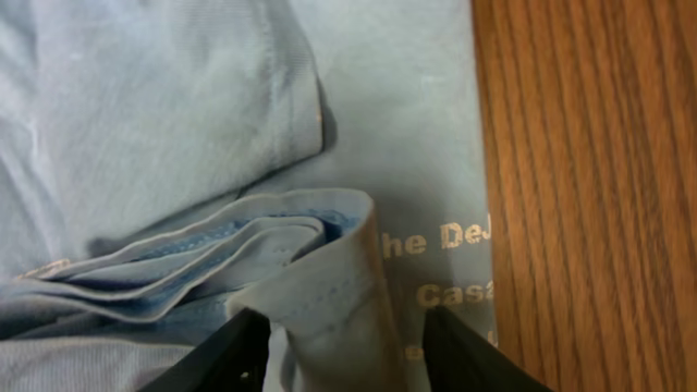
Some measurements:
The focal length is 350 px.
What depth does the camera see pixel column 642, row 307 at? A rough figure will do. -> 14 cm
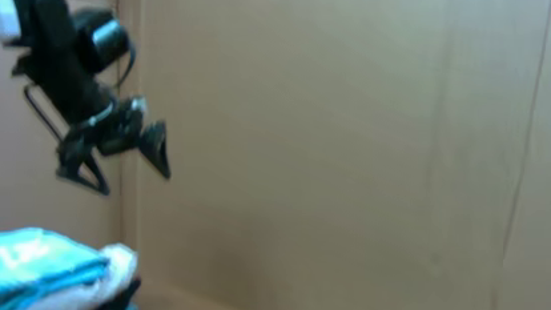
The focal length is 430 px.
What depth does the camera see pixel column 302, row 152 at? A rough figure will do. -> 80 cm
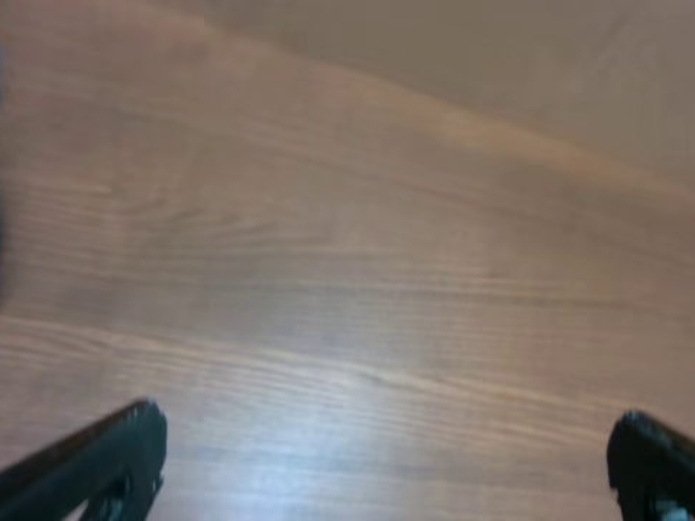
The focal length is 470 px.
What depth does the camera see pixel column 388, row 84 at? A rough figure will do. -> 58 cm
